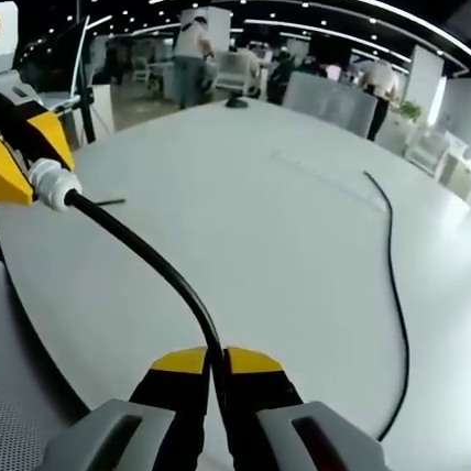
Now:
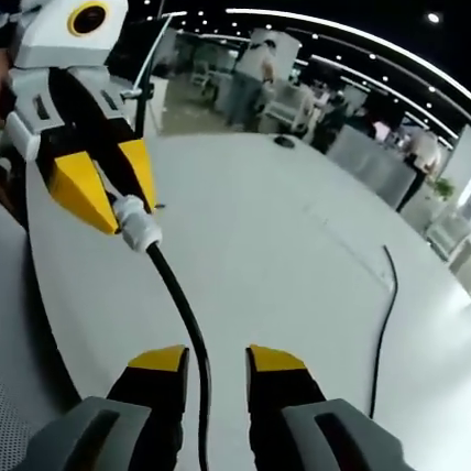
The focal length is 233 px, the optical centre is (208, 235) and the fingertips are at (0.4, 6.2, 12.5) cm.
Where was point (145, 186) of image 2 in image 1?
[58, 147]
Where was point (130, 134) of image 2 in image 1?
[40, 110]
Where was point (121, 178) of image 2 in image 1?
[33, 148]
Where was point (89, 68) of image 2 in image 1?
out of view
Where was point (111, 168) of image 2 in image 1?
[22, 142]
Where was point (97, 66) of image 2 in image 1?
[5, 71]
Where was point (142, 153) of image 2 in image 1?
[53, 122]
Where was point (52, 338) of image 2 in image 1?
[46, 354]
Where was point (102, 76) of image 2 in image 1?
[13, 77]
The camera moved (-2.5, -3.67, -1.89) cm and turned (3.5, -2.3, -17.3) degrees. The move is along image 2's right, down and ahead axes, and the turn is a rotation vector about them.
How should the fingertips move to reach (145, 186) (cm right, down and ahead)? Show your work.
Same point in image 1: (58, 147)
Lens distortion: too large to triangulate
Depth ≈ 13.2 cm
Right of the camera ≈ -3.7 cm
Down from the camera ≈ -2.9 cm
From the fingertips = (right, down, depth) - fingertips = (-3.7, -2.9, 13.2) - (0.4, 6.2, 12.5) = (-4.1, -9.1, 0.7) cm
Between the fingers? no
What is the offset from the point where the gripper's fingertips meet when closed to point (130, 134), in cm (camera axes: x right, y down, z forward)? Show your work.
Same point in image 1: (40, 110)
Lens distortion: too large to triangulate
Depth ≈ 13.7 cm
Right of the camera ≈ -5.2 cm
Down from the camera ≈ -6.6 cm
From the fingertips = (right, down, depth) - fingertips = (-5.2, -6.6, 13.7) - (0.4, 6.2, 12.5) = (-5.6, -12.8, 1.2) cm
Between the fingers? no
